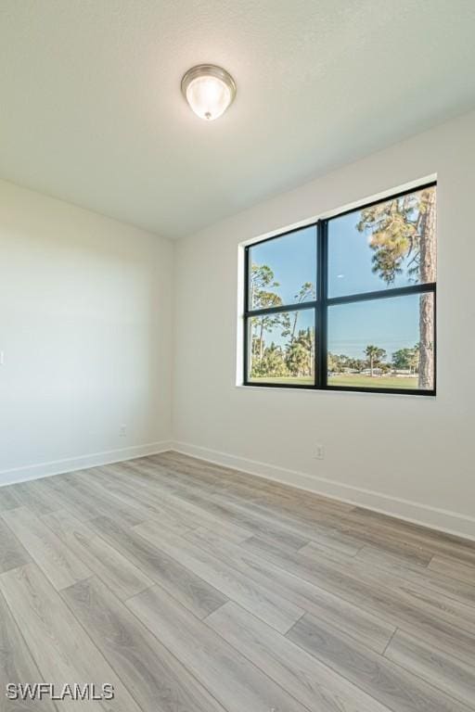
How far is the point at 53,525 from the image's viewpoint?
2.15 m

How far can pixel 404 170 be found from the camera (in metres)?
2.38

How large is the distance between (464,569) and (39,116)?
3830 mm

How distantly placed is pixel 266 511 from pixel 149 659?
4.43 feet

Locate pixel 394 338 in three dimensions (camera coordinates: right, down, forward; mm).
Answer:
(1251, -137, 2520)

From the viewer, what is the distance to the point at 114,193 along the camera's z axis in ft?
10.3

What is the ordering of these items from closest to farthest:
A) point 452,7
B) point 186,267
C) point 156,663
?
point 156,663 → point 452,7 → point 186,267

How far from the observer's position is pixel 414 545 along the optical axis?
194 centimetres

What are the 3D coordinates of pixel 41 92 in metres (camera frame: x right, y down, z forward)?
(-1.23, -1.65, 1.98)

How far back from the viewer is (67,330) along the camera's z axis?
10.9ft

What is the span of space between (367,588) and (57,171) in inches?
148

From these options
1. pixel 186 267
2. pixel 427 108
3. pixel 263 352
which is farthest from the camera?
pixel 186 267

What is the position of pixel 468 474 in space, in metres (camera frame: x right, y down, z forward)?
(1.51, 0.77, 2.06)

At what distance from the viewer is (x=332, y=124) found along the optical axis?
2227mm

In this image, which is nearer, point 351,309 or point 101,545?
point 101,545

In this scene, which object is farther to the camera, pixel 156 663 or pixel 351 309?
pixel 351 309

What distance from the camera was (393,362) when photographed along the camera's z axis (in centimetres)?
251

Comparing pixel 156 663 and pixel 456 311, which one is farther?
pixel 456 311

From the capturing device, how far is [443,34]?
5.36 ft

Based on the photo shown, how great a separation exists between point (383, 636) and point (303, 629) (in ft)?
1.04

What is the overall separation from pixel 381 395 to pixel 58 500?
2702mm

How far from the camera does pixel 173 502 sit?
99.9 inches

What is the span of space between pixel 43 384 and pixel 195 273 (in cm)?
212
